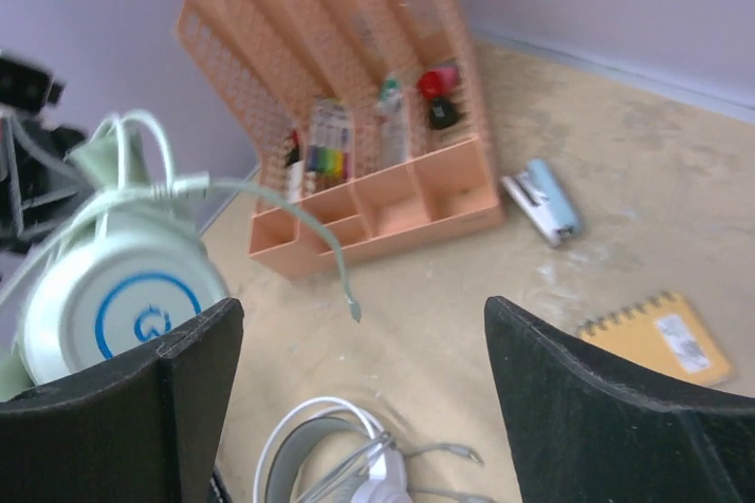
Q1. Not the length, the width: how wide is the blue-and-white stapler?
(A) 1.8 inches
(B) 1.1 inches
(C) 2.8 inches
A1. A

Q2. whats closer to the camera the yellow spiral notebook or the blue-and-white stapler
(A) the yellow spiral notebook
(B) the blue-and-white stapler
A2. A

